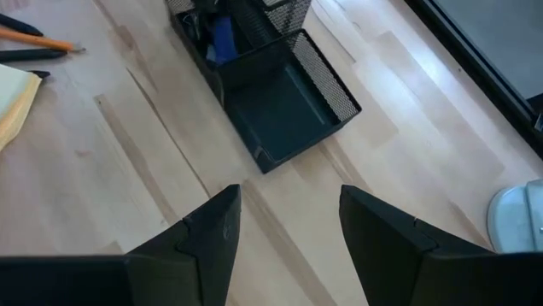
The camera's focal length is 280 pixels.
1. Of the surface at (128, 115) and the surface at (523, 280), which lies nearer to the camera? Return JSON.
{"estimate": "surface at (523, 280)"}
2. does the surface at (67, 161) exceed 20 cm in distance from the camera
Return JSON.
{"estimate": true}
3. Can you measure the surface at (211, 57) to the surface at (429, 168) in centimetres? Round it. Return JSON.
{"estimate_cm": 27}
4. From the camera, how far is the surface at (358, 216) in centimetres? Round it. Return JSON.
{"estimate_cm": 9}
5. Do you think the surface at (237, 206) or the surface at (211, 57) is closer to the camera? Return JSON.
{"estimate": "surface at (237, 206)"}
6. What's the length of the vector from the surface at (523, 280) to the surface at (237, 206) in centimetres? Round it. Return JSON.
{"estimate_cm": 7}
